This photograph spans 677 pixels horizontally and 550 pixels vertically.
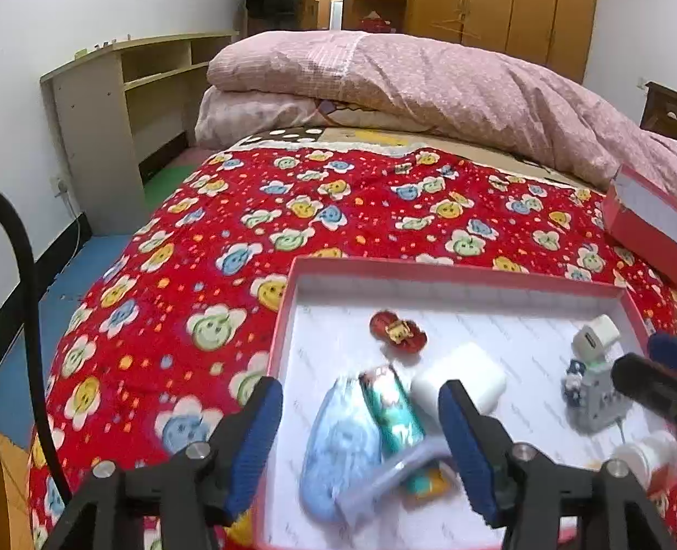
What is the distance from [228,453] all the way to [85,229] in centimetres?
152.3

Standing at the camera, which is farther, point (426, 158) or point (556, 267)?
point (426, 158)

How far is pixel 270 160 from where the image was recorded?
44.9cm

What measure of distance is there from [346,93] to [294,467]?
0.633m

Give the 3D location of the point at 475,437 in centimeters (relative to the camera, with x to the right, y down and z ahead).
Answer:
(3.7, 4.3, 7.8)

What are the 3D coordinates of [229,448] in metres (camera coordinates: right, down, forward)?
(-0.028, 0.043, 0.075)

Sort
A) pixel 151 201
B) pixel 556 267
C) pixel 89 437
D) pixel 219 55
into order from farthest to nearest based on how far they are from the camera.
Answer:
pixel 151 201 > pixel 219 55 > pixel 556 267 > pixel 89 437

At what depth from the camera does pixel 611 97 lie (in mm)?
1729

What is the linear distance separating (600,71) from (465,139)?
2680 millimetres

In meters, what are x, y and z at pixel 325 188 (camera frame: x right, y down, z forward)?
(-0.016, -0.098, 0.373)

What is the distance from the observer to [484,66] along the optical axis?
60.0 centimetres

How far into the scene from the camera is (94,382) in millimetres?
176

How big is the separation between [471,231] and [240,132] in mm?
532

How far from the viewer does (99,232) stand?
3.870 ft

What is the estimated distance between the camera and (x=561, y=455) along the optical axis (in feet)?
0.499

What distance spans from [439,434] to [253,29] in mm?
3412

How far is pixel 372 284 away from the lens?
0.742 ft

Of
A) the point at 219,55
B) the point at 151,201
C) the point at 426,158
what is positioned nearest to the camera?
the point at 426,158

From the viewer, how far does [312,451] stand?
148 mm

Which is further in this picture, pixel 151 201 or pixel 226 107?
pixel 151 201

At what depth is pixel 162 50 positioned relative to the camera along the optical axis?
1120 mm

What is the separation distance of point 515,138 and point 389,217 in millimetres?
458

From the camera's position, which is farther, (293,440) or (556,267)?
(556,267)
